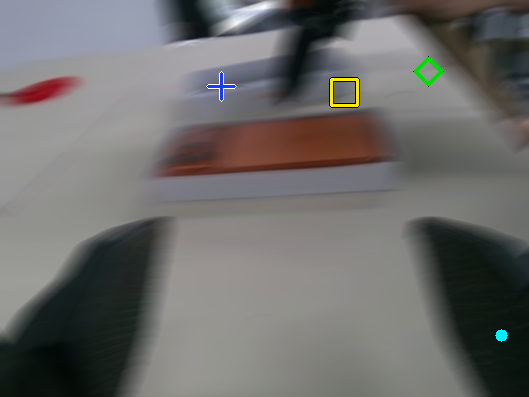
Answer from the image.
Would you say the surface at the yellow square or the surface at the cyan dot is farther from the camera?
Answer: The surface at the yellow square.
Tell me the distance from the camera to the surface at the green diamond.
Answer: Approximately 16.6 inches.
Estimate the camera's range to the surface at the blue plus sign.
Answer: I'd say 18.2 inches.
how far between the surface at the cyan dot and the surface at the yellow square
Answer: roughly 13.9 inches
